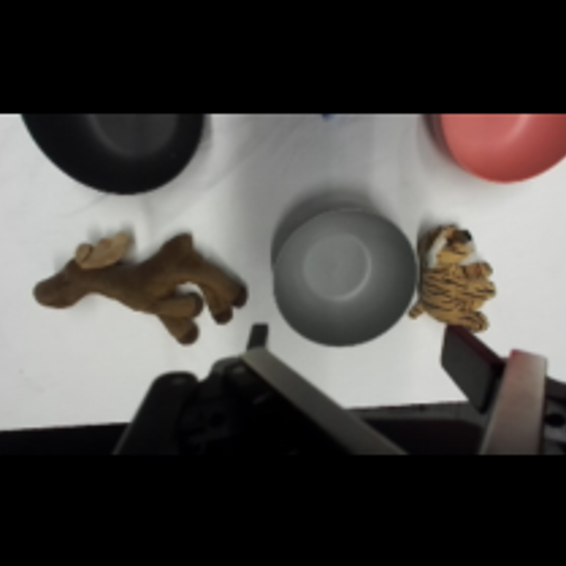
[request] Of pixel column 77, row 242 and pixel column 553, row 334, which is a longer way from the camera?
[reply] pixel column 553, row 334
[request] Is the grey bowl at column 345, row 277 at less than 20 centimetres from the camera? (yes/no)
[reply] no
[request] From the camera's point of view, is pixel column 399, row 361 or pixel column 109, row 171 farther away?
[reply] pixel column 399, row 361
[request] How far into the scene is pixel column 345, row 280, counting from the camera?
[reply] 44.2 centimetres
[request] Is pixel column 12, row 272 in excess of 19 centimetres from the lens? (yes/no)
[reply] yes
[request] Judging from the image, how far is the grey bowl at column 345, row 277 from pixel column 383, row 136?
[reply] 17.9 centimetres
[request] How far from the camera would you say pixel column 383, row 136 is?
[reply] 39.4 centimetres
